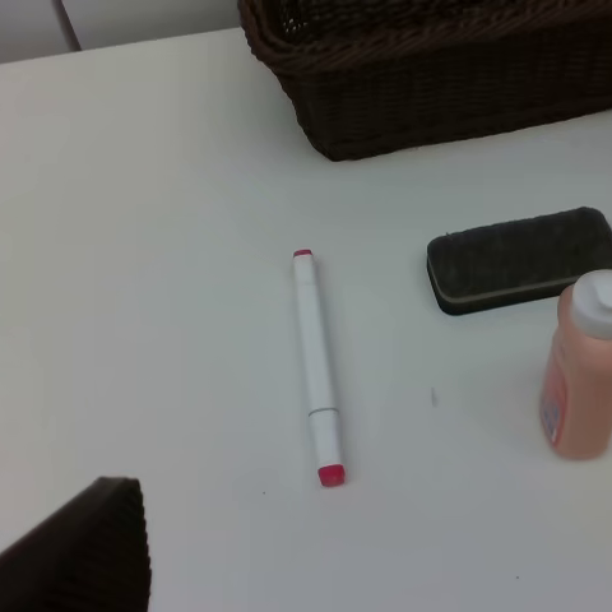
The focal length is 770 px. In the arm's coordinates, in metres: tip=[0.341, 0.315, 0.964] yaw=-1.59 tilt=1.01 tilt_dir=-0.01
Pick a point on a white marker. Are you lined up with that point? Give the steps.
White marker: at (313, 370)
Spot straight below the gripper: below the picture
Offset right in the picture ≈ -0.037 m
Offset up in the picture ≈ 0.166 m
Picture right, in the arm's axes = (cos(yaw), sin(yaw)) = (cos(-1.59), sin(-1.59)) = (-0.019, -1.000)
Picture up, in the arm's axes = (-sin(yaw), cos(yaw)) = (1.000, -0.019)
Move = offset right × picture right + offset up × picture up = -0.037 × (-0.019, -1.000) + 0.166 × (1.000, -0.019) = (0.167, 0.034) m
New position = tip + move = (0.341, 0.315) + (0.167, 0.034) = (0.508, 0.349) m
Distance to move = √(0.167² + 0.034²) = 0.170 m
Lined up (within 0.02 m)? 0.170 ≥ 0.02, so no
